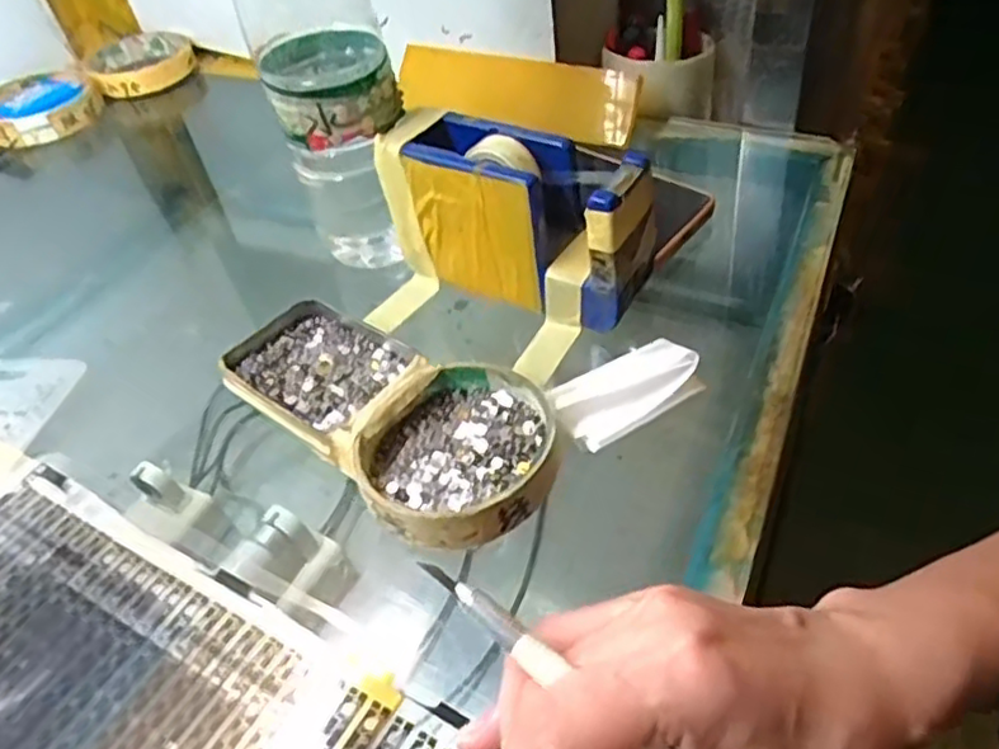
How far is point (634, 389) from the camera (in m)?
0.330
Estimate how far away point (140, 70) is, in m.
0.624
